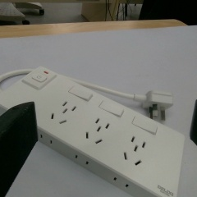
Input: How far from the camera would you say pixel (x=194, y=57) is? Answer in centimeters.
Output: 42.9 centimeters
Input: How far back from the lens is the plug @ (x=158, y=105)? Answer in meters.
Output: 0.247 meters
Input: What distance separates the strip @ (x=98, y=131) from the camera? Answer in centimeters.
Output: 19.4 centimeters
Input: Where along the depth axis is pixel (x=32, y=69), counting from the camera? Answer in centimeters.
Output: 28.4 centimeters
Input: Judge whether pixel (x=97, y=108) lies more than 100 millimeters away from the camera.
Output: Yes
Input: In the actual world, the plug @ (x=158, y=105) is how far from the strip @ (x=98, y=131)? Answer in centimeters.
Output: 10.2 centimeters
